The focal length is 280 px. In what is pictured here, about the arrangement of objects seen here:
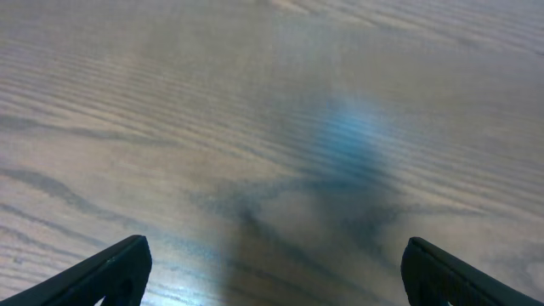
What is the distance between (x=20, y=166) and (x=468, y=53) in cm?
41.3

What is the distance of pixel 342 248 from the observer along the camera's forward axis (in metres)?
0.194

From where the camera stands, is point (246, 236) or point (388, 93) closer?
point (246, 236)

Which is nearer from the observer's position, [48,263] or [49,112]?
[48,263]

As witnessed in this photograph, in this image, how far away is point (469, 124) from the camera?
0.794 feet

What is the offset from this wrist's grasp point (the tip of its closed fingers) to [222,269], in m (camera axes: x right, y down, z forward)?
(-0.034, 0.044, 0.090)

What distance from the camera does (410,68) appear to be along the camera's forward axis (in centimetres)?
26.7

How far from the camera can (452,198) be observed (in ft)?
0.697

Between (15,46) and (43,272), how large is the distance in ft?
0.716

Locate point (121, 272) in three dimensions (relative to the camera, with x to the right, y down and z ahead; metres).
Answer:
(-0.045, 0.035, 0.081)

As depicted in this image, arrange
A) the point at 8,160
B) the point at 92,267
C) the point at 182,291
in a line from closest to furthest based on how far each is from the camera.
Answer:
the point at 92,267, the point at 182,291, the point at 8,160

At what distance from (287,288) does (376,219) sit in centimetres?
8.1

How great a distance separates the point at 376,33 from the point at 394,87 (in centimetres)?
7.0

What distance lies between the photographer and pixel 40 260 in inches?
7.16

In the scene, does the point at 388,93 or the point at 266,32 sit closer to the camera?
the point at 388,93

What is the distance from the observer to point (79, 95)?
238 millimetres

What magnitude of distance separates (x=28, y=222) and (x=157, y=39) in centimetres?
18.8

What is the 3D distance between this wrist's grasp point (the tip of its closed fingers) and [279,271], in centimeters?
10.2

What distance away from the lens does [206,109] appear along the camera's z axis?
0.780 ft

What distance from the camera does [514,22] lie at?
0.300 meters

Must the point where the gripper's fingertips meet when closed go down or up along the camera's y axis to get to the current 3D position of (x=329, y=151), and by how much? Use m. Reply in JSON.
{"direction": "up", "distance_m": 0.035}

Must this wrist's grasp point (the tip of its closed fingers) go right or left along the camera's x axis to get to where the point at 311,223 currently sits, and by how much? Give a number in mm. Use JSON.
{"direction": "right", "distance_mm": 28}

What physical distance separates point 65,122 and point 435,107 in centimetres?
32.1

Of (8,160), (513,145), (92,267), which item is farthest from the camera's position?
(513,145)

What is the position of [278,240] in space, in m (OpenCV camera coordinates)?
(0.003, 0.061, 0.194)

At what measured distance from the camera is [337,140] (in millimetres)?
230

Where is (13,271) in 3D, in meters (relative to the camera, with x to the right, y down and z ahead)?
(-0.170, 0.077, 0.179)
